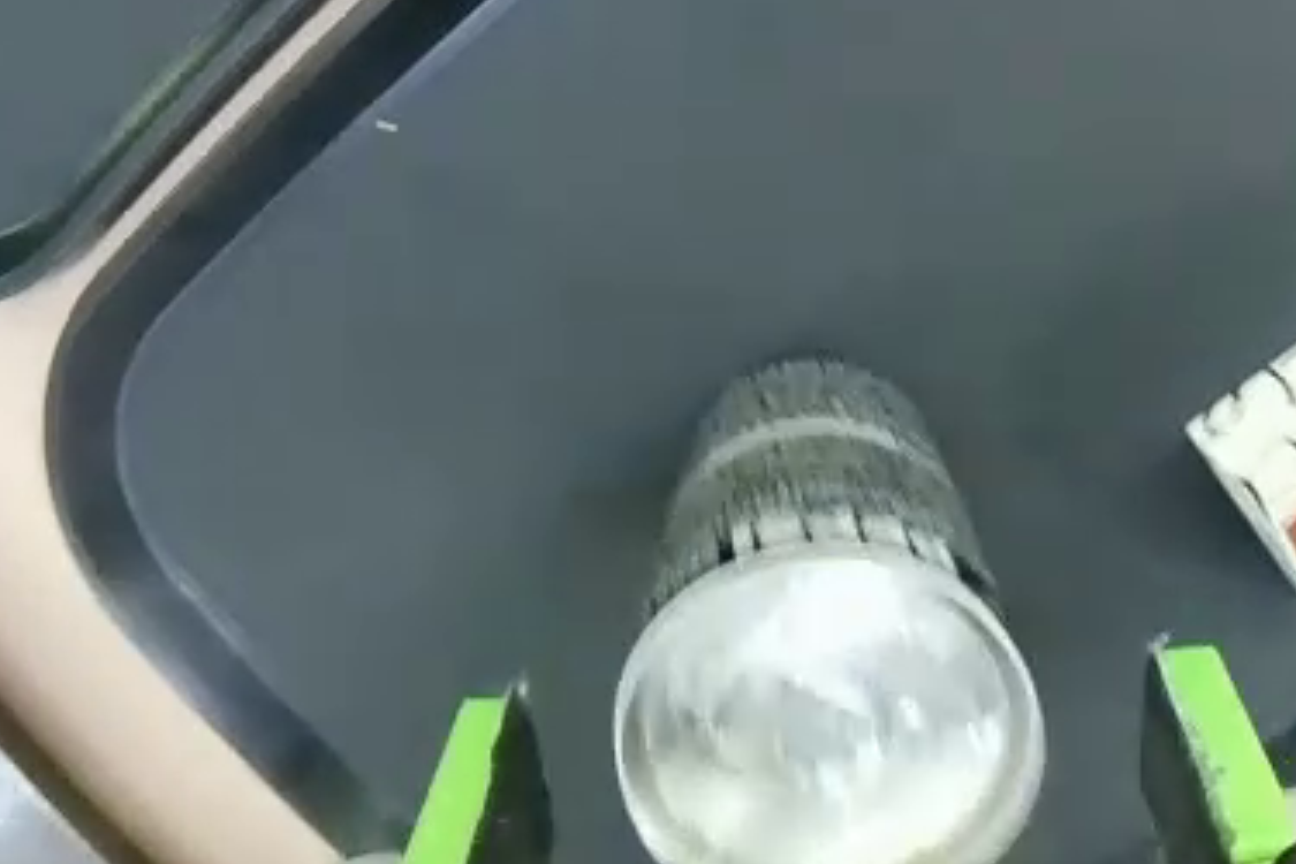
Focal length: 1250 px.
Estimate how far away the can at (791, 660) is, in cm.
14.8
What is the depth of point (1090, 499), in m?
0.258
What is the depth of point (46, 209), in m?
0.243
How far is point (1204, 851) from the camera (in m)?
0.107
